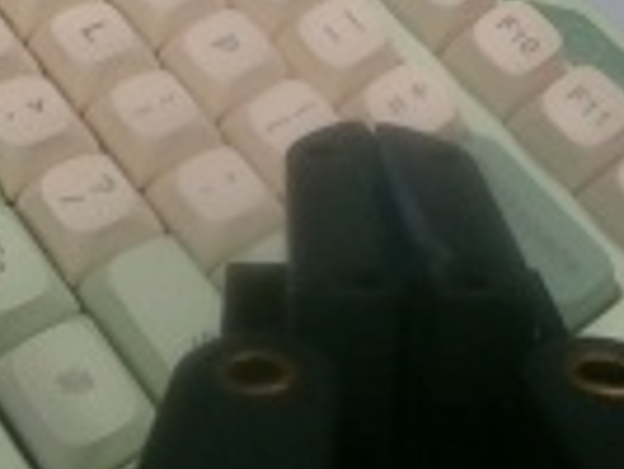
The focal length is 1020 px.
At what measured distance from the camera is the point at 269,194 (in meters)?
0.168

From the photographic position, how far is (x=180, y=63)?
0.181 m

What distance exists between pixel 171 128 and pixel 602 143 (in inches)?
2.96

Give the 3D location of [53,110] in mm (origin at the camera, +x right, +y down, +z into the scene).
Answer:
(-43, -21, 167)

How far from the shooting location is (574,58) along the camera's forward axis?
196 mm

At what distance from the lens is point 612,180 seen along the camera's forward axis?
0.581 ft

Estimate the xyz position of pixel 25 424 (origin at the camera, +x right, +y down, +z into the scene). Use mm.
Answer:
(-40, 26, 143)

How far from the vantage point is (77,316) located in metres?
0.151

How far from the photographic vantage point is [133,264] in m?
0.155

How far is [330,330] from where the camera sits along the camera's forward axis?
8.1 cm

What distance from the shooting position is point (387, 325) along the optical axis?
0.268 feet

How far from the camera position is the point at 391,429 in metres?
0.084

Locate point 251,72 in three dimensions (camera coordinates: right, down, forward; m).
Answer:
(-0.011, -0.029, 0.178)
